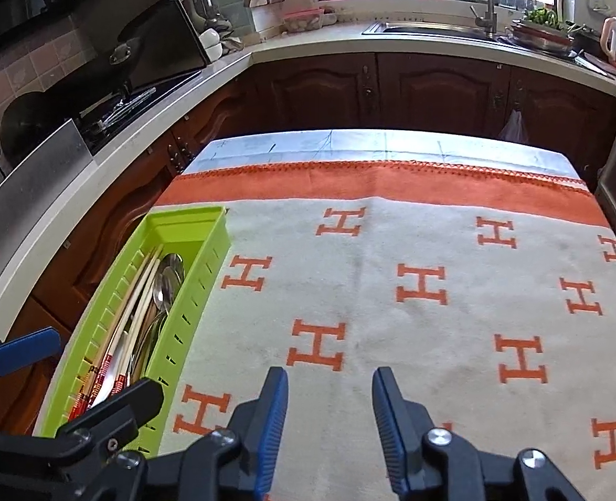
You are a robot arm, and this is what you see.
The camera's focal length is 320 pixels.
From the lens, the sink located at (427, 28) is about 34.8 inches away.
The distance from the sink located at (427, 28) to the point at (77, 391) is 51.3 inches.
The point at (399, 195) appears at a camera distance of 14.7 inches.
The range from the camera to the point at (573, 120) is 24.9 inches.
